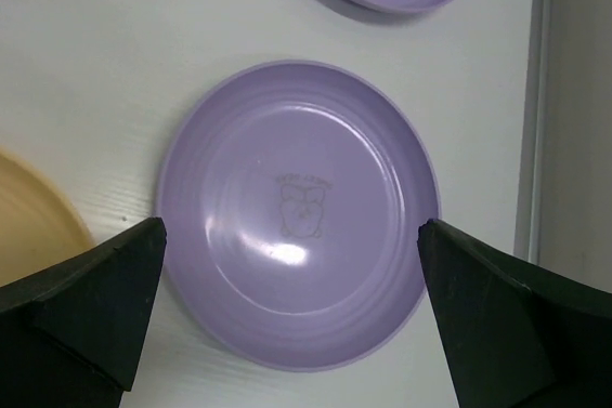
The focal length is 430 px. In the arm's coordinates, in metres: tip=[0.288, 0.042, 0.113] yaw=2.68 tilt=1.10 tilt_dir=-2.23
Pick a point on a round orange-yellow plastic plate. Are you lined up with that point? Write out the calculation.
Round orange-yellow plastic plate: pixel (12, 227)
Going straight down, the gripper lands at: (216, 239)
Offset right in the picture: about -0.110 m
Offset up in the picture: about 0.005 m
Picture right, in the arm's axes = (cos(yaw), sin(yaw)) = (cos(2.68), sin(2.68)) = (-0.895, 0.445)
Picture up, in the arm's axes = (-sin(yaw), cos(yaw)) = (-0.445, -0.895)
Move = offset right * picture right + offset up * picture up = -0.110 * (-0.895, 0.445) + 0.005 * (-0.445, -0.895) = (0.096, -0.053) m
New position = tip + move = (0.288, 0.042) + (0.096, -0.053) = (0.384, -0.011) m
Distance to move = sqrt(0.096^2 + (-0.053)^2) = 0.110 m
Lined up (within 0.02 m)? 0.110 >= 0.02, so no
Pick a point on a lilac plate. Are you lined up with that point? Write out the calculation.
Lilac plate: pixel (298, 187)
Going straight down, the gripper lands at: (216, 239)
Offset right in the picture: about 0.056 m
Offset up in the picture: about 0.037 m
Picture right, in the arm's axes = (cos(yaw), sin(yaw)) = (cos(2.68), sin(2.68)) = (-0.895, 0.445)
Picture up, in the arm's axes = (-sin(yaw), cos(yaw)) = (-0.445, -0.895)
Move = offset right * picture right + offset up * picture up = 0.056 * (-0.895, 0.445) + 0.037 * (-0.445, -0.895) = (-0.067, -0.008) m
New position = tip + move = (0.288, 0.042) + (-0.067, -0.008) = (0.221, 0.034) m
Distance to move = sqrt((-0.067)^2 + (-0.008)^2) = 0.067 m
Lined up (within 0.02 m)? 0.067 >= 0.02, so no
